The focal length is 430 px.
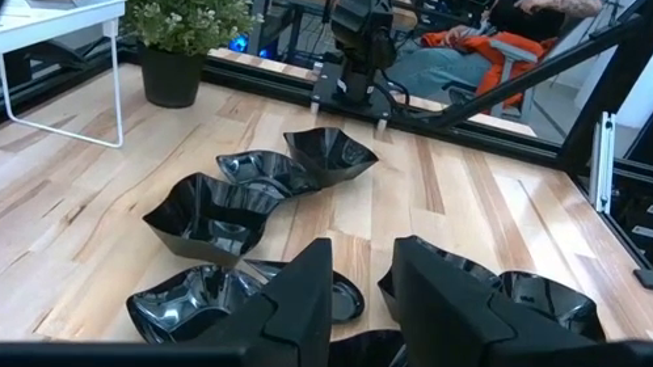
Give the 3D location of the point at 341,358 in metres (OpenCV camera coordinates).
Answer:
(0.009, 0.108, 0.260)

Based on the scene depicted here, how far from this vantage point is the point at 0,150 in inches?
16.10

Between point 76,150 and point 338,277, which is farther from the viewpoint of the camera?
point 76,150

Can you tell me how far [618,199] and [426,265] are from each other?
0.725m

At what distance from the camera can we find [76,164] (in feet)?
1.364

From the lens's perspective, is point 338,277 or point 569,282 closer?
point 338,277

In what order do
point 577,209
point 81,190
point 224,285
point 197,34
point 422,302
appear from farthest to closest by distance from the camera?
point 577,209
point 197,34
point 81,190
point 224,285
point 422,302

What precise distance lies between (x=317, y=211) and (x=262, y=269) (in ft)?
0.393

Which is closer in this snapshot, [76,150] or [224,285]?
[224,285]

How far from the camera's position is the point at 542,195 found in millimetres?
578

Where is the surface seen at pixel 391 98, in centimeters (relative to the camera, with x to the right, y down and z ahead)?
(10.0, -13.0, 65.7)

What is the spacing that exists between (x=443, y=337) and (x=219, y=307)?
0.771ft

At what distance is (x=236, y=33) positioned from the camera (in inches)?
19.98

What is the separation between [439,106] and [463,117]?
9.8 cm

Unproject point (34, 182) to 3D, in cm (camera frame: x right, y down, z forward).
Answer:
(-26.3, -0.1, 38.0)

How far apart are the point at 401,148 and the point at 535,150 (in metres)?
0.230

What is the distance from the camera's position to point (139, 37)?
1.511 feet

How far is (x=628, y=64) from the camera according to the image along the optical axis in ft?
1.905

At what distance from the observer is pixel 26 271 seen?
299mm

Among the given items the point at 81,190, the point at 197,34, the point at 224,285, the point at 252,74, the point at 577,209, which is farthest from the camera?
the point at 252,74

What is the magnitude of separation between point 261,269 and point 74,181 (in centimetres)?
20.8

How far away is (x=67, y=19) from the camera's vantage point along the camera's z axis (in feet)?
1.064

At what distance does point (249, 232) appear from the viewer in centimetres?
35.9
